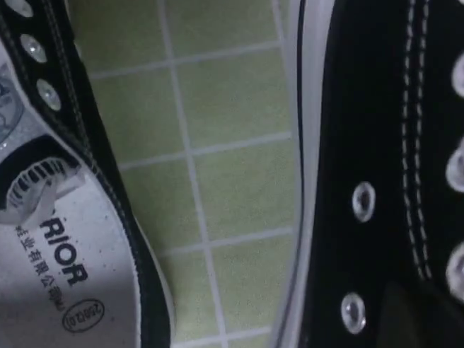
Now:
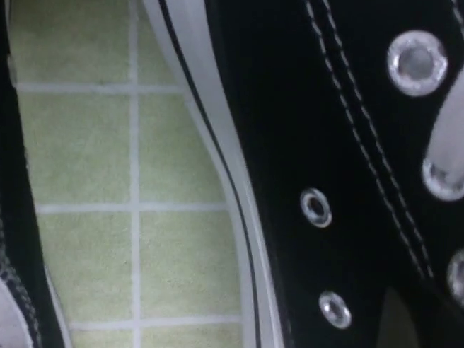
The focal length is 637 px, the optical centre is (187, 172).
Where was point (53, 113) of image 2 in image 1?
[114, 92]
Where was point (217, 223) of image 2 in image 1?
[256, 154]
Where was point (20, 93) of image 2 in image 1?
[88, 81]
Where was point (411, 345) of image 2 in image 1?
on the gripper
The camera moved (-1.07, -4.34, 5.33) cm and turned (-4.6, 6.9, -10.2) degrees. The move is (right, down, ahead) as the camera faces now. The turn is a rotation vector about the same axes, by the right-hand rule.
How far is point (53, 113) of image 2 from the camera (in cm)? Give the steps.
Same point in image 1: (114, 92)
Lens distortion: small
With the camera's turn undone = (114, 92) rotated by (4.6, -6.9, 10.2) degrees = (54, 18)
Parallax in y = 18 - 113 = -95 px
Pixels from centre = 18 - 172 = -154 px
Depth = (focal length * move down - pixels from centre * move ahead) / parallax = (637 * (-4.34) - (-154) * 5.33) / (-95) = (-2764.58 - (-820.82)) / (-95) = -1943.76 / (-95) = 20.5 cm
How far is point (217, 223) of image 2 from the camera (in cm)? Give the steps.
Same point in image 1: (256, 154)
Lens distortion: small
With the camera's turn undone = (256, 154) rotated by (4.6, -6.9, 10.2) degrees = (186, 109)
Parallax in y = 109 - 223 = -114 px
Pixels from centre = 109 - 172 = -63 px
Depth = (focal length * move down - pixels from centre * move ahead) / parallax = (637 * (-4.34) - (-63) * 5.33) / (-114) = (-2764.58 - (-335.79)) / (-114) = -2428.79 / (-114) = 21.3 cm
